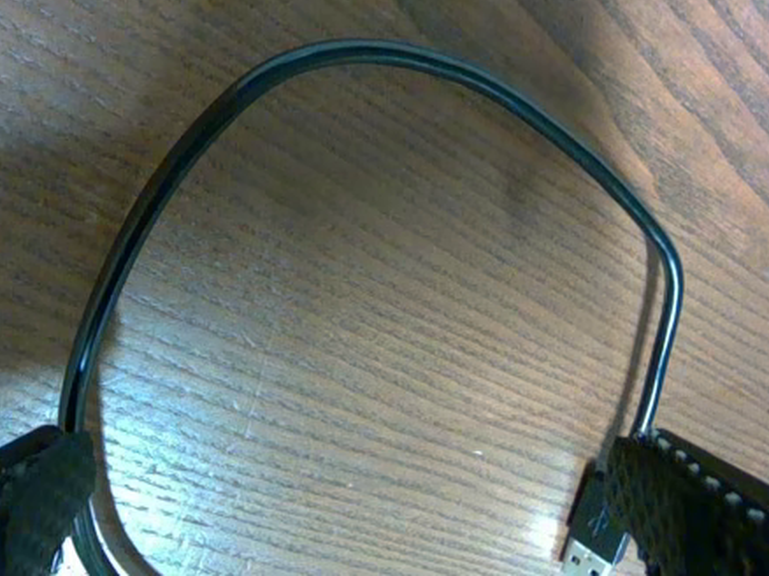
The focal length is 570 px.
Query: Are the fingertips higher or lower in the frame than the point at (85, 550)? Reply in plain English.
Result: In the frame, the fingertips appear higher than the point at (85, 550).
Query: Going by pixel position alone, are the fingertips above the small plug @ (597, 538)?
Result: Yes.
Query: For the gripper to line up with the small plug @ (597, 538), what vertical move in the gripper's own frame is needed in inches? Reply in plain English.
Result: 2.9 inches down relative to the gripper axis.
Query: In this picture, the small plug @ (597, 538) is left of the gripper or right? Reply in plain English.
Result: I'm going with right.
